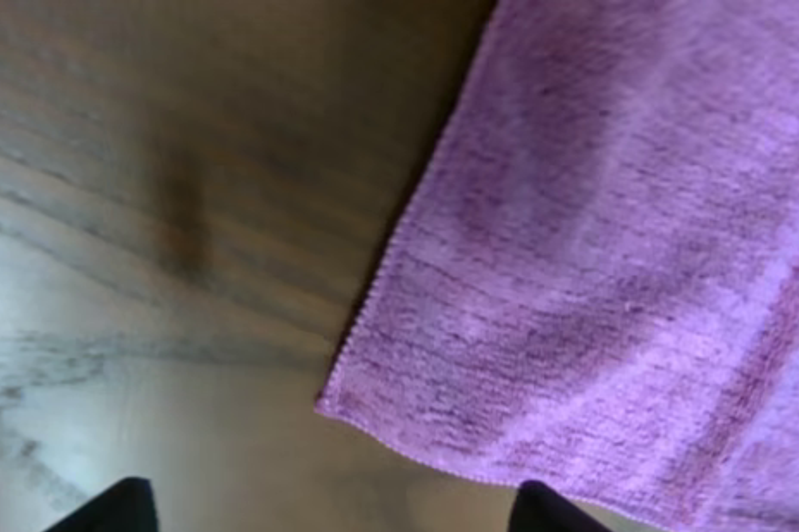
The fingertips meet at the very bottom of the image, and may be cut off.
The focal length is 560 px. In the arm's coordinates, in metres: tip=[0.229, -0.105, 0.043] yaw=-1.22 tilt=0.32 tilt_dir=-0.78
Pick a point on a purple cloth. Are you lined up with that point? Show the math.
Purple cloth: pixel (608, 345)
Going straight down, the gripper lands at: (263, 375)
Error right in the image: about 0.105 m
Error up in the image: about -0.001 m
Image right, in the arm's axes = (cos(yaw), sin(yaw)) = (cos(-1.22), sin(-1.22)) = (0.344, -0.939)
Image up, in the arm's axes = (-sin(yaw), cos(yaw)) = (0.939, 0.344)
Move = error right * image right + error up * image up = 0.105 * (0.344, -0.939) + (-0.001) * (0.939, 0.344) = (0.035, -0.099) m
New position = tip + move = (0.229, -0.105) + (0.035, -0.099) = (0.264, -0.204) m
Distance to move = sqrt(0.035^2 + (-0.099)^2) = 0.105 m
Lined up (within 0.02 m)? 0.105 >= 0.02, so no
